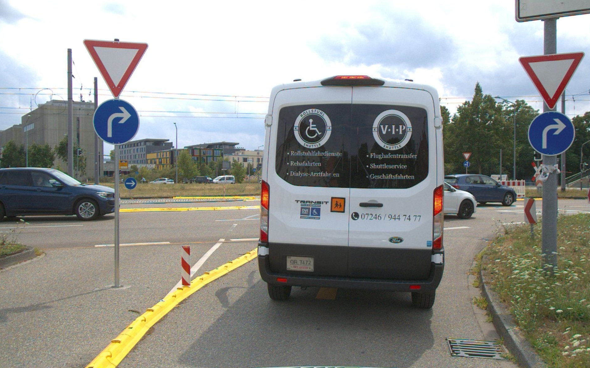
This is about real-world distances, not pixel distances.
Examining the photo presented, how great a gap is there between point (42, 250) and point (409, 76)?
835cm

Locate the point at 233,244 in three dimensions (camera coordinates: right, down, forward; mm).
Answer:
(-1333, 1256, 10981)

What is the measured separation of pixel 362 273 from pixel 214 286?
2.65 meters

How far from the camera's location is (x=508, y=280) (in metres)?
6.35

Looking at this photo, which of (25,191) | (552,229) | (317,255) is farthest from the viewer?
(25,191)

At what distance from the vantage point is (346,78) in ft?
17.9

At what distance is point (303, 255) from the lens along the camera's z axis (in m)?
5.26

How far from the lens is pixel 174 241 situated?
11.4 m

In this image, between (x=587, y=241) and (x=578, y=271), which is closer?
(x=578, y=271)

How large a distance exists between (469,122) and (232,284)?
58775 millimetres

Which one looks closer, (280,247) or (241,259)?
(280,247)

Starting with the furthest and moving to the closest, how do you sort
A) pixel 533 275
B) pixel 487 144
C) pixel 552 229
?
pixel 487 144 > pixel 552 229 > pixel 533 275

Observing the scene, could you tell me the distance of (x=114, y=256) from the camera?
30.7ft

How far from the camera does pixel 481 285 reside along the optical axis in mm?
7124

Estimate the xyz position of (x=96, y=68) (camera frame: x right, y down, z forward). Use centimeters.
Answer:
(-279, -155, 707)

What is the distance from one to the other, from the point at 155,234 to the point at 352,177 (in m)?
8.60

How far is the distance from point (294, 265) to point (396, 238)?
1072 millimetres

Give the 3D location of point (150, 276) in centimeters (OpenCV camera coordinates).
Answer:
(-212, 129, 740)

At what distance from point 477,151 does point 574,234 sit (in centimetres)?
5119

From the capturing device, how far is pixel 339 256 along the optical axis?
5.08m

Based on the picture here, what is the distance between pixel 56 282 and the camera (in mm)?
7096

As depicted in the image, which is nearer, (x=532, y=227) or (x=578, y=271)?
(x=578, y=271)

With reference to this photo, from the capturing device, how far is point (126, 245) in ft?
35.6
